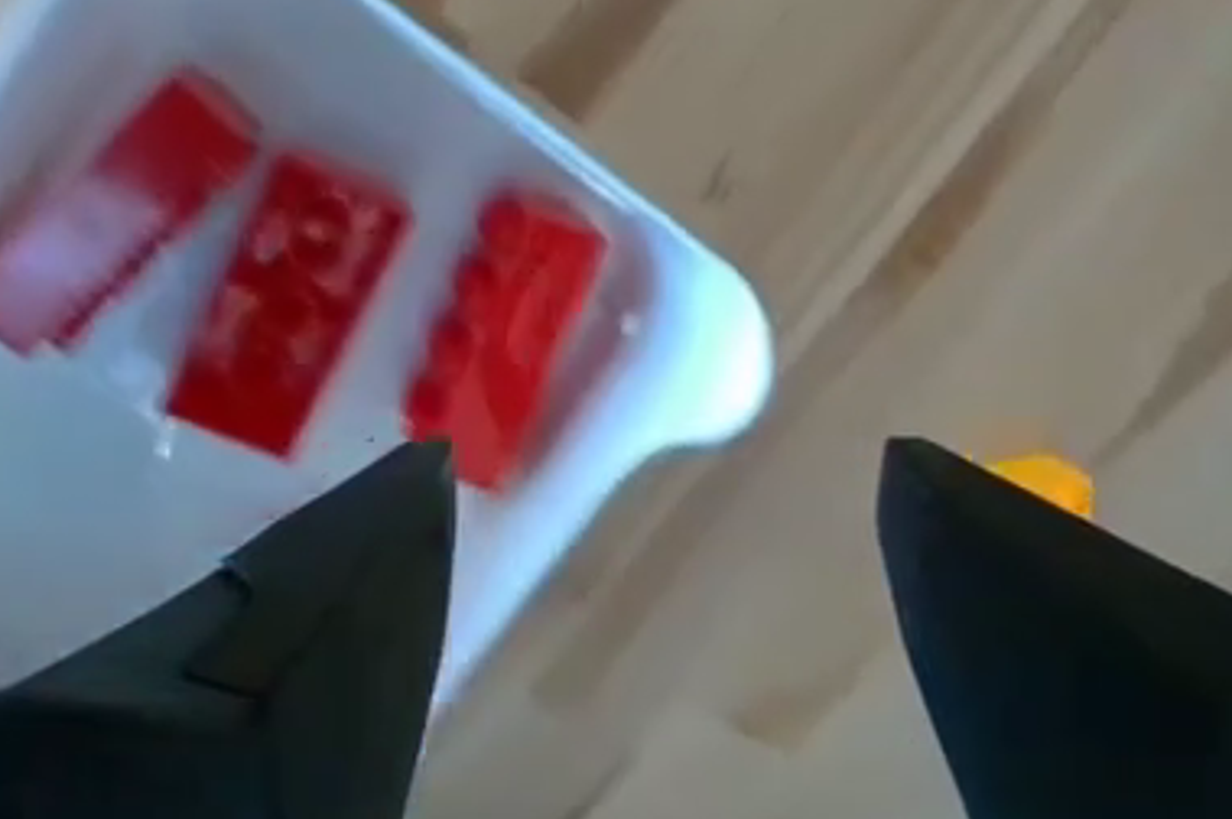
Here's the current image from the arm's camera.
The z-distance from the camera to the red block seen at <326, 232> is 24 cm.
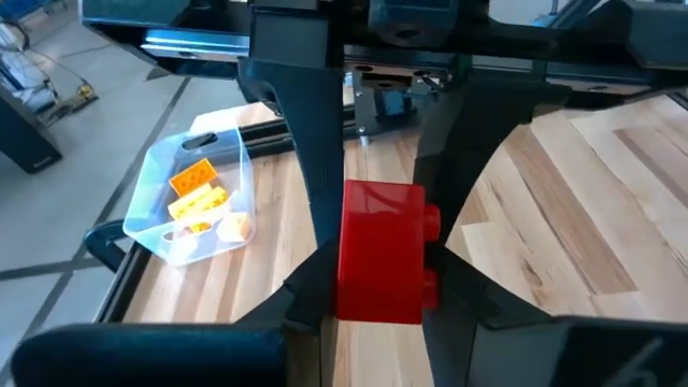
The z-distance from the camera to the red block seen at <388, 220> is 8 cm.
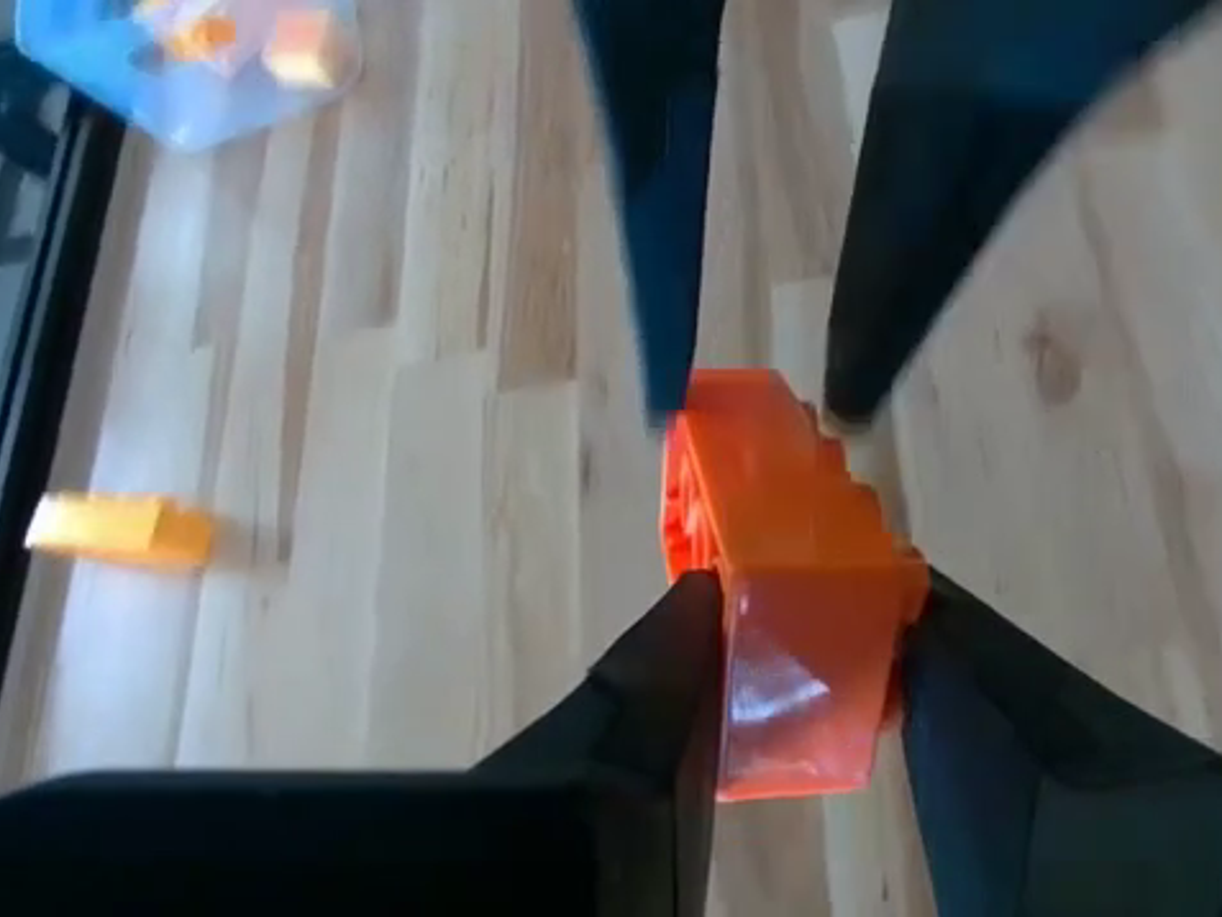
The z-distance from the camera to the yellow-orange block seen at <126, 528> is 35 cm.
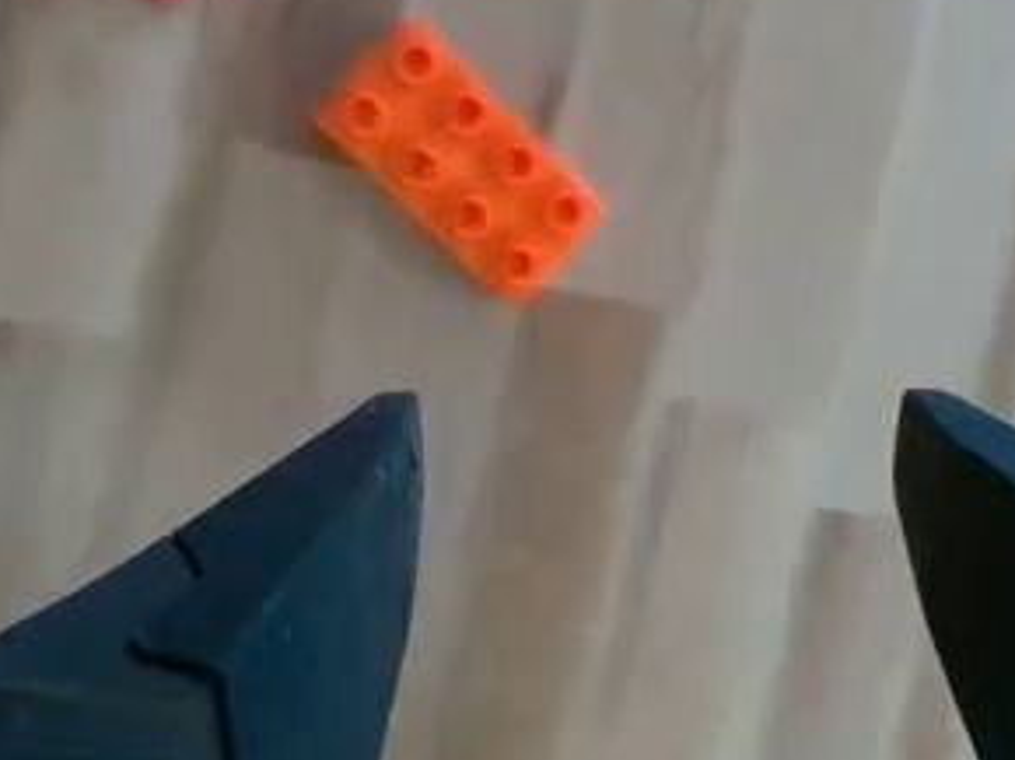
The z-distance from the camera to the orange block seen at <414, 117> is 25 cm.
